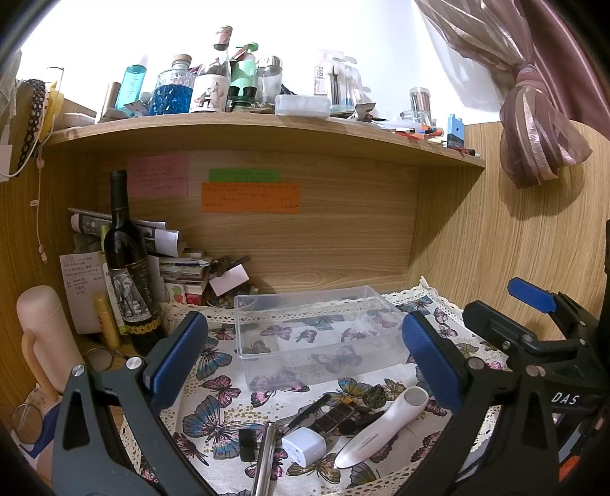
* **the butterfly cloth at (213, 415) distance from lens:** 212 mm
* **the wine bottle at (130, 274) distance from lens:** 254 mm
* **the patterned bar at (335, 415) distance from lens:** 223 mm
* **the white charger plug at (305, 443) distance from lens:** 164 mm
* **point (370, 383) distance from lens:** 285 mm
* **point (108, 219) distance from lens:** 267 mm
